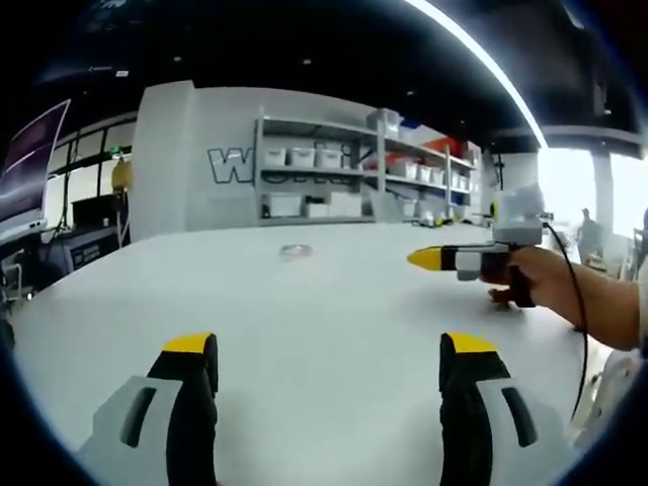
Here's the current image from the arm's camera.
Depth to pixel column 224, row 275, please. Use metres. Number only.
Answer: 0.35
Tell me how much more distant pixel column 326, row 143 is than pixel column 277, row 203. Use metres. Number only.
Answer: 0.44
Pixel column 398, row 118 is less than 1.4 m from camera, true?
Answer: nope
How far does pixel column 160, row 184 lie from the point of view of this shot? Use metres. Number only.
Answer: 1.88
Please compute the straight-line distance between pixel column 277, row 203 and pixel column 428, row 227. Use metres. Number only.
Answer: 1.83
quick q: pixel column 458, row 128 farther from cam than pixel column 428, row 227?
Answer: yep
